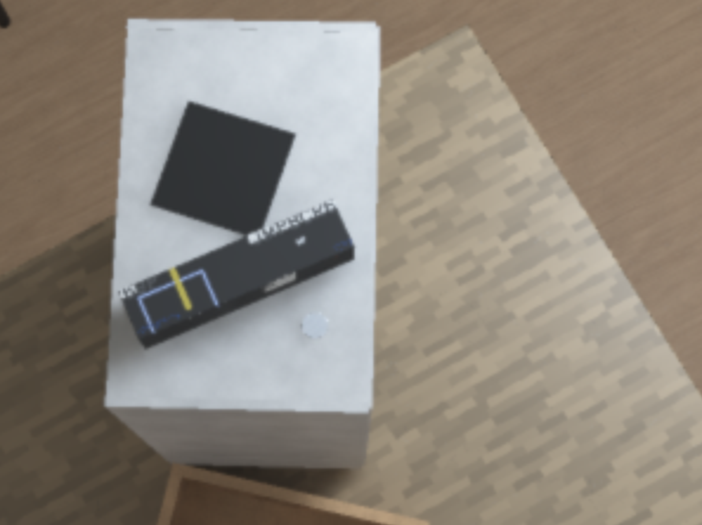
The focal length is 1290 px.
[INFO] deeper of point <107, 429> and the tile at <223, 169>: point <107, 429>
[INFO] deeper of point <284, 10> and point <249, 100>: point <284, 10>
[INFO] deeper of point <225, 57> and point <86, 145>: point <86, 145>
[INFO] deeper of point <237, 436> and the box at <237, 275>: point <237, 436>
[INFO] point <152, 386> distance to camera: 1113 mm
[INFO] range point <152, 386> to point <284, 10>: 1634 mm
